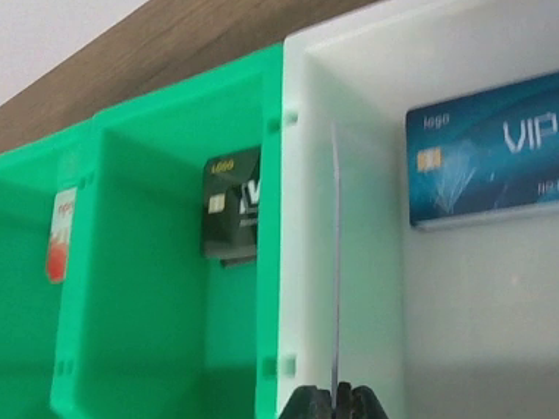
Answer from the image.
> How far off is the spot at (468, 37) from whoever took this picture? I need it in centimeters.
19.9 cm.
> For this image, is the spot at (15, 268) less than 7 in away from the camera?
No
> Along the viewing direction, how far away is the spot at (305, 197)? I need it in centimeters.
The depth is 20.2 cm.
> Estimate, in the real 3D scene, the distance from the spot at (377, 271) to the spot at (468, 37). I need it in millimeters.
Straight line: 98 mm.
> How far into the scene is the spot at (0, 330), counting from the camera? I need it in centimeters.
The camera is 35.5 cm from the spot at (0, 330).
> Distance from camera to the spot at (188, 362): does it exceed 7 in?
Yes
